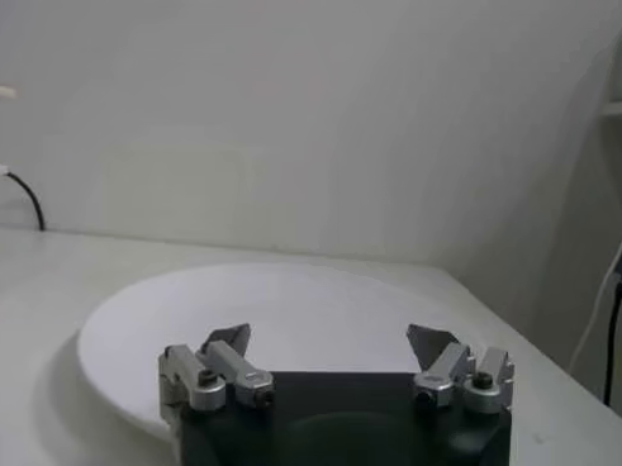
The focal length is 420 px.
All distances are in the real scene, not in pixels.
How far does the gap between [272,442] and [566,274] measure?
754 millimetres

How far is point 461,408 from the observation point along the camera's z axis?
14.4 cm

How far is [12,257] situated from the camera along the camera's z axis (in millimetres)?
516

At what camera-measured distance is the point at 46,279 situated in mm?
459

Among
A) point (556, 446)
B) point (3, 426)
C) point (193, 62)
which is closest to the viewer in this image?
point (3, 426)

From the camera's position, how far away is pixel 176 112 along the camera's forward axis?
620mm

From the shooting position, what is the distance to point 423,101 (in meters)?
0.636

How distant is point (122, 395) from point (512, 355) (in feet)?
1.132

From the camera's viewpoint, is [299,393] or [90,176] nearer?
[299,393]

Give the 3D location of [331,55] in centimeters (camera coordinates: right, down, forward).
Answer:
(3.0, -26.3, 61.2)

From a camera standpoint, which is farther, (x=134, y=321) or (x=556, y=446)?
(x=134, y=321)

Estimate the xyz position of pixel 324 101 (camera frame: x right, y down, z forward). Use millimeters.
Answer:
(21, -198, 628)

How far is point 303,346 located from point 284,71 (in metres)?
0.421

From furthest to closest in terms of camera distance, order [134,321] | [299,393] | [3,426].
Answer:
1. [134,321]
2. [3,426]
3. [299,393]

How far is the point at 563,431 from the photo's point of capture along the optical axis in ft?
0.947

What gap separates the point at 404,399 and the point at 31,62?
27.45 inches

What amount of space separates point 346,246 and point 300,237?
0.077 metres

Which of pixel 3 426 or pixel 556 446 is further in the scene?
pixel 556 446

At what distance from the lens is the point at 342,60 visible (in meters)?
0.615

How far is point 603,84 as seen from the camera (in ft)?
2.115

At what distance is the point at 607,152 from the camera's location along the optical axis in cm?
67.2

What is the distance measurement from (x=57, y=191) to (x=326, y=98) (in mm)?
439

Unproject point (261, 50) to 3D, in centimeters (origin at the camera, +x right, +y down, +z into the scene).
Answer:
(-7.2, -26.7, 60.6)
